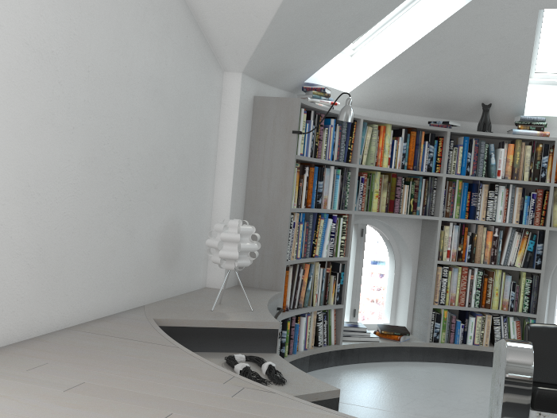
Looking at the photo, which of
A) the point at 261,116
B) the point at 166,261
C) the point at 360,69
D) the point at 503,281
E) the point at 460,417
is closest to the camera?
the point at 166,261

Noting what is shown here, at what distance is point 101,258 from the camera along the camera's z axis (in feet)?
11.5

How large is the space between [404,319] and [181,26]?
364 centimetres

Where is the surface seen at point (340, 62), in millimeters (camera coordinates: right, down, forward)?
(507, -1199, 5777)

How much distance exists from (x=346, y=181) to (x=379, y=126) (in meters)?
0.60

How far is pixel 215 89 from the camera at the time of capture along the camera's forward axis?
15.4 feet

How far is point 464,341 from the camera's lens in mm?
6260

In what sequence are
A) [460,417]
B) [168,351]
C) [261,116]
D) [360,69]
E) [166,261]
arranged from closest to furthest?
[168,351]
[166,261]
[460,417]
[261,116]
[360,69]

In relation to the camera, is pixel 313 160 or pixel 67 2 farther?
pixel 313 160

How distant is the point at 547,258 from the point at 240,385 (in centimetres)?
463

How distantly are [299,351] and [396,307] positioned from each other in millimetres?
1559

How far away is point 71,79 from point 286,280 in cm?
251

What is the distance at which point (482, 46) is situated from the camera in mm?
5640

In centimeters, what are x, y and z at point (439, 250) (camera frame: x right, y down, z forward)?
(140, 37, 616)

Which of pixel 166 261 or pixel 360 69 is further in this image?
pixel 360 69

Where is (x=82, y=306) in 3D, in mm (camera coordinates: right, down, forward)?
(-943, 468, 3379)

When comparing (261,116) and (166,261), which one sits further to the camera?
(261,116)

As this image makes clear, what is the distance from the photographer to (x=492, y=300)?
6261 mm

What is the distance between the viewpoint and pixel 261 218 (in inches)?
197

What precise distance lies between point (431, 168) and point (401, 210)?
18.3 inches

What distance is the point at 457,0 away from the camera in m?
5.24

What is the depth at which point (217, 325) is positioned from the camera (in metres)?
3.75

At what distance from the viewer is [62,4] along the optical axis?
301 cm
